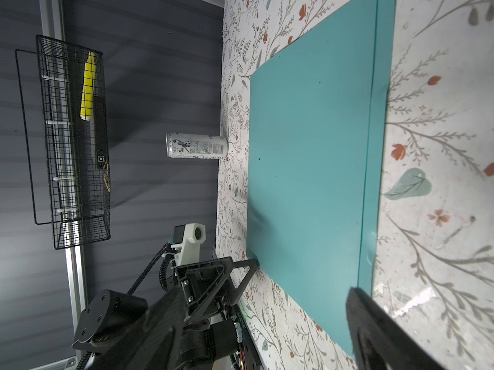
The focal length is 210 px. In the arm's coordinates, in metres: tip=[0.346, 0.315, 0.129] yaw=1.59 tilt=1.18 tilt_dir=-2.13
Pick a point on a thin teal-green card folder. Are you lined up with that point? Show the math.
Thin teal-green card folder: pixel (319, 88)
Where the gripper would land, going straight down: (413, 260)
Gap right in the image ≈ -0.086 m
Gap up in the image ≈ 0.156 m
Image right, in the arm's axes = (cos(yaw), sin(yaw)) = (cos(1.59), sin(1.59)) = (-0.019, 1.000)
Image up, in the arm's axes = (-sin(yaw), cos(yaw)) = (-1.000, -0.019)
Move = gap right × image right + gap up × image up = -0.086 × (-0.019, 1.000) + 0.156 × (-1.000, -0.019) = (-0.154, -0.089) m
Goal = tip + move = (0.346, 0.315) + (-0.154, -0.089) = (0.192, 0.226) m
Length of the move = √((-0.154)² + (-0.089)²) = 0.178 m
Lined up (within 0.02 m)? 0.178 ≥ 0.02, so no
